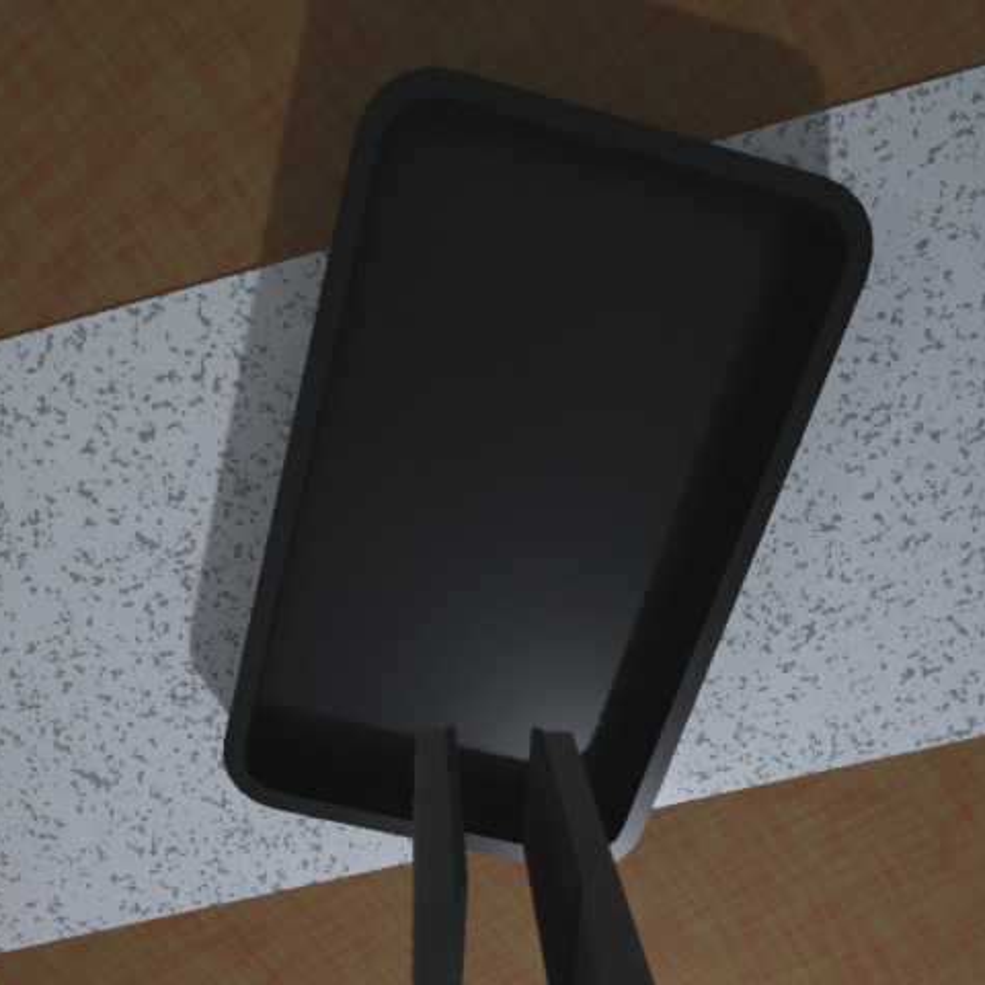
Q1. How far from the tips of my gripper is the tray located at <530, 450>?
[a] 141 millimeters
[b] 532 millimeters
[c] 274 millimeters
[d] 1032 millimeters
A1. a

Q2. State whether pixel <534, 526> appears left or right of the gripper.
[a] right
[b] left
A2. a

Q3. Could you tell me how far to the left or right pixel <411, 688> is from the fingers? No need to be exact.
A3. left 14 millimeters

